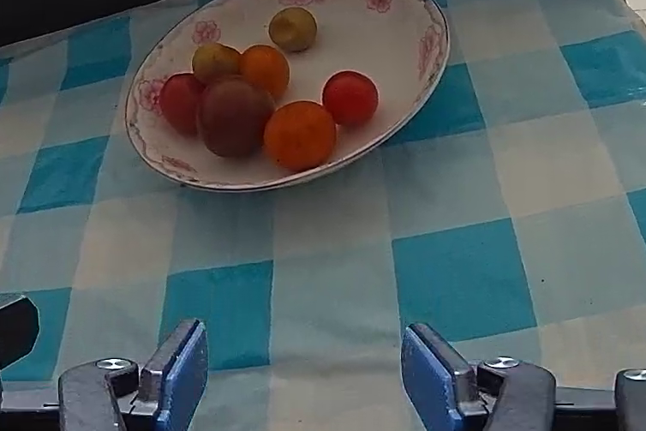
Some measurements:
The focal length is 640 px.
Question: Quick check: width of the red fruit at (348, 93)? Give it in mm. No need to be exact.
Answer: Around 28mm, I'd say.

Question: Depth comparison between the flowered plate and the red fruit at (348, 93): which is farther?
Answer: The flowered plate sits farther back.

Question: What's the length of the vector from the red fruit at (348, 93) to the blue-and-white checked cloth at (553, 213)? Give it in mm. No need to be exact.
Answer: Close to 115mm.

